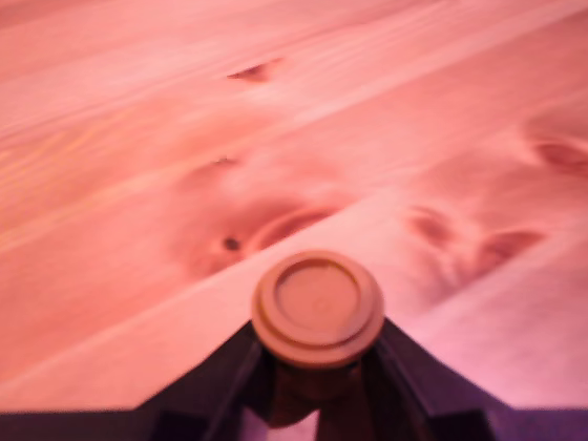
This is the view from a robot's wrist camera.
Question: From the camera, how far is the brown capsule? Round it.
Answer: Looking through the camera, the brown capsule is about 10 centimetres away.

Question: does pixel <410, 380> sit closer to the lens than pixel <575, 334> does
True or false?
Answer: true

